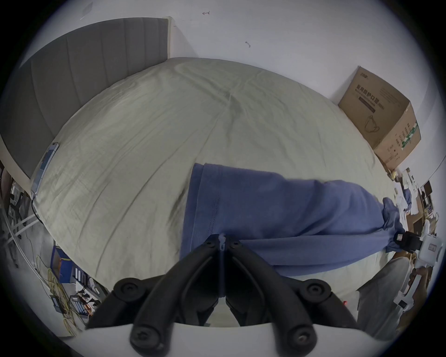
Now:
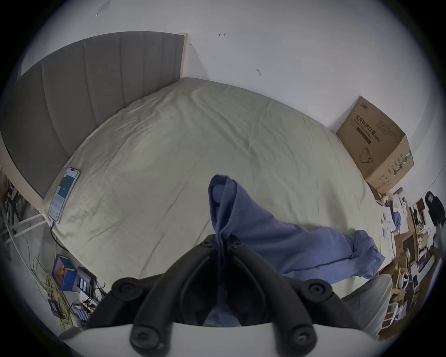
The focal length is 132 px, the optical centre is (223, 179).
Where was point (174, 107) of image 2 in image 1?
[154, 77]
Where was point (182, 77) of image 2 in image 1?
[170, 58]
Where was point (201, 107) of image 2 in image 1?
[183, 73]
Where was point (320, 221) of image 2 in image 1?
[328, 175]
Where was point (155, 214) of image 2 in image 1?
[107, 162]
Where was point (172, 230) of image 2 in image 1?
[118, 177]
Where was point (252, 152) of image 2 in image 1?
[233, 100]
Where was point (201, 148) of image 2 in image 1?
[173, 100]
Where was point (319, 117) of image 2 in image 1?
[317, 88]
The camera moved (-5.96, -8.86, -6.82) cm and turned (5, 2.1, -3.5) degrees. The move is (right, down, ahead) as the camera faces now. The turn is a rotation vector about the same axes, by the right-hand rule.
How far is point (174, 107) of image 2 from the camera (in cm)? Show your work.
Same point in image 1: (154, 77)
Lens distortion: too large to triangulate
Depth: about 45.4 cm
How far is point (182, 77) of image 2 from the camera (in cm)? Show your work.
Same point in image 1: (170, 58)
Lens distortion: too large to triangulate
Depth: about 81.5 cm
